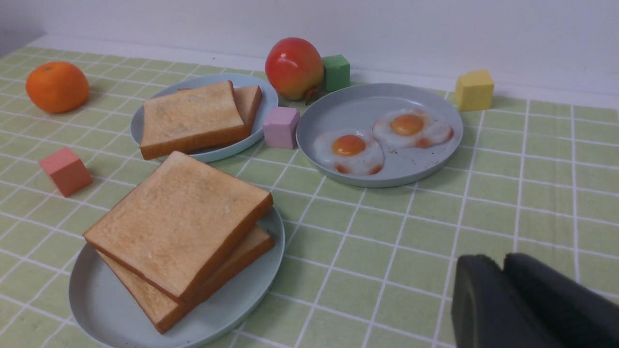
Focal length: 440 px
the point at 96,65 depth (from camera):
73.7 centimeters
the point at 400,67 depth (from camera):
62.4 centimeters
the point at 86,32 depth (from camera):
81.6 centimeters
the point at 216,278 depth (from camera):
36.6 centimeters
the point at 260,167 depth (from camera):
49.7 centimeters
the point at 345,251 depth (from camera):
39.6 centimeters
